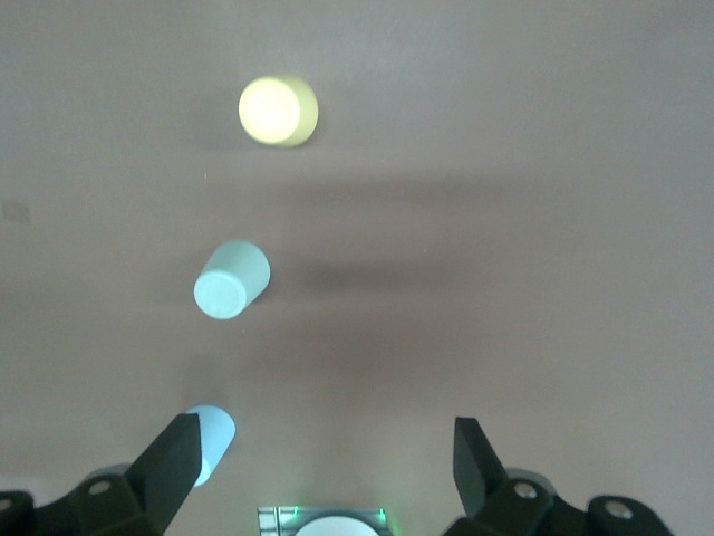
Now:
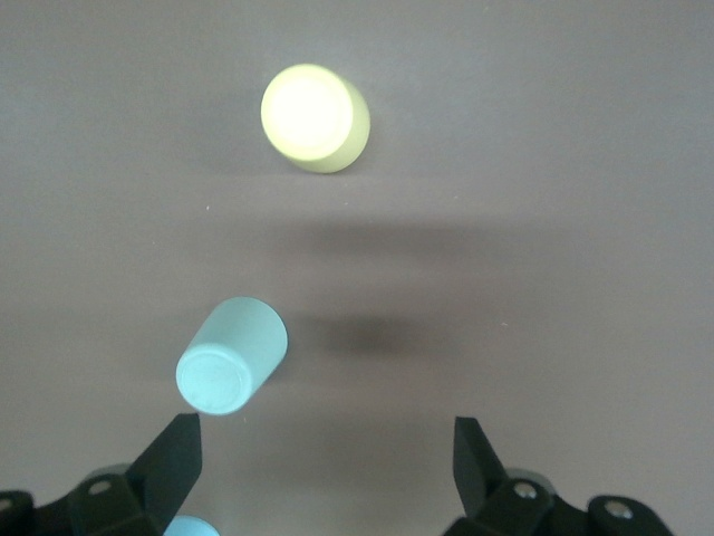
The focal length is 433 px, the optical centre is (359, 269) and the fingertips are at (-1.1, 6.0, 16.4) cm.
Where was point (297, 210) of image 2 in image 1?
[270, 175]
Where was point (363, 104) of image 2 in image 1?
[312, 97]
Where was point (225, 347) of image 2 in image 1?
[228, 273]
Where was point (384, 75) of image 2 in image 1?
[326, 74]
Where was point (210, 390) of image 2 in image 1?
[218, 301]
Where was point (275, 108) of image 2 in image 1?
[248, 107]
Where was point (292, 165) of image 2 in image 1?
[263, 144]
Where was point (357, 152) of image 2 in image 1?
[310, 132]
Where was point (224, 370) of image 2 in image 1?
[227, 288]
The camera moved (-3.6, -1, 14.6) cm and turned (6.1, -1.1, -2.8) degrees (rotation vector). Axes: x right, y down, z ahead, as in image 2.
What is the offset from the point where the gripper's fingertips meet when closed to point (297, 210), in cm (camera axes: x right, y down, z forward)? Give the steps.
In image 1: (270, 175)
Lens distortion: small
Corrected for the turn = (270, 175) rotated by (-6.1, 1.1, 2.8) degrees = (284, 219)
Parallax in x = 284 − 297 = -13 px
Pixels from centre = 284 − 359 = -75 px
Depth = (focal length × move right − pixels from centre × move ahead) ÷ parallax = (433 × (-3.6) − (-75) × 14.6) ÷ (-13) = (-1558.8 − (-1095)) ÷ (-13) = -463.8 ÷ (-13) = 35.7 cm
Right of the camera = (x − centre x) × depth ÷ focal length = (297 − 359) × 35.7 ÷ 433 = -5.1 cm
Down from the camera = (y − centre y) × depth ÷ focal length = (210 − 269) × 35.7 ÷ 433 = -4.9 cm
From the fingertips = (right, down, depth) − fingertips = (-5.1, -4.9, 35.7) − (-1.1, 6.0, 16.4) = (-4.0, -10.9, 19.3) cm
Between the fingers? no
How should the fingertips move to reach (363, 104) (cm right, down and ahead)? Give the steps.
In image 1: (312, 97)
Lens distortion: small
Corrected for the turn = (312, 97) rotated by (-6.1, 1.1, 2.8) degrees = (329, 147)
Parallax in y = 147 − 104 = 43 px
Pixels from centre = 147 − 269 = -122 px
Depth = (focal length × move down − pixels from centre × move ahead) ÷ parallax = (433 × (-1) − (-122) × 14.6) ÷ 43 = (-433 − (-1781.2)) ÷ 43 = 1348.2 ÷ 43 = 31.4 cm
Right of the camera = (x − centre x) × depth ÷ focal length = (363 − 359) × 31.4 ÷ 433 = 0.3 cm
Down from the camera = (y − centre y) × depth ÷ focal length = (104 − 269) × 31.4 ÷ 433 = -12.0 cm
From the fingertips = (right, down, depth) − fingertips = (0.3, -12.0, 31.4) − (-1.1, 6.0, 16.4) = (1.4, -18.0, 15.0) cm
Between the fingers? no
